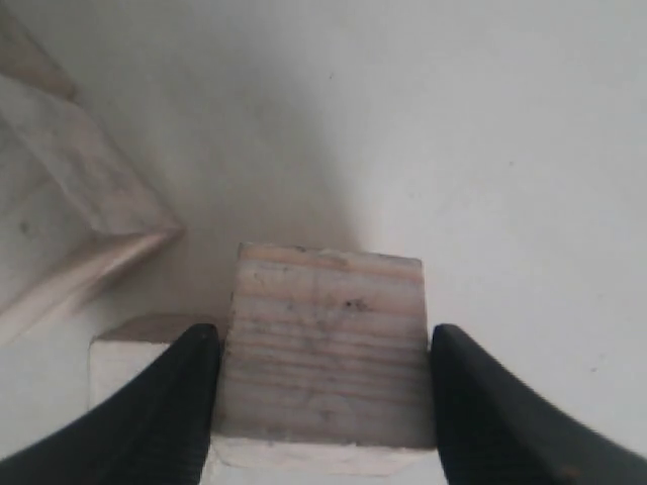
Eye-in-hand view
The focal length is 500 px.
> Estimate the real-world distance between pixel (x=67, y=36) and pixel (x=308, y=17).
[A] 2.3cm
[B] 5.8cm
[C] 3.6cm
[D] 9.2cm
[D]
> Checking: how far is pixel (x=308, y=17) from my camera right now?
[A] 68.8cm
[B] 18.2cm
[C] 133.6cm
[D] 35.4cm
[B]
> Work out which of pixel (x=157, y=425) and pixel (x=263, y=223) is closer to the camera.
[A] pixel (x=263, y=223)
[B] pixel (x=157, y=425)
[B]
> Is pixel (x=532, y=61) located more distant from the camera compared to pixel (x=65, y=254)?
[A] Yes
[B] No
[A]
> Distance between pixel (x=157, y=425) and pixel (x=532, y=61) please
[A] 16.6cm
[B] 77.8cm
[C] 35.9cm
[A]
